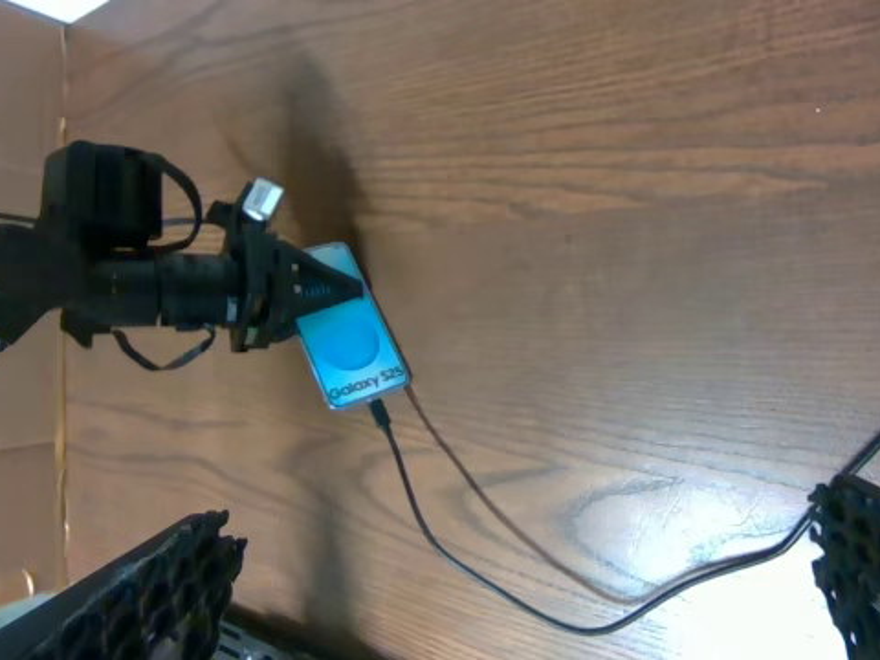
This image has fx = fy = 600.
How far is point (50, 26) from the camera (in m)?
0.844
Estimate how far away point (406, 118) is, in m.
0.504
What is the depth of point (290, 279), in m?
0.469
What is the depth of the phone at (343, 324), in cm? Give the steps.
Real span ≈ 6.6 cm
Edge pixels: (303, 342), (377, 309)
Apparent span = √((377 − 303)² + (342 − 309)²) = 81 px
Distance = focal length × real span / apparent span = 600 × 6.6 / 81 = 48.9 cm
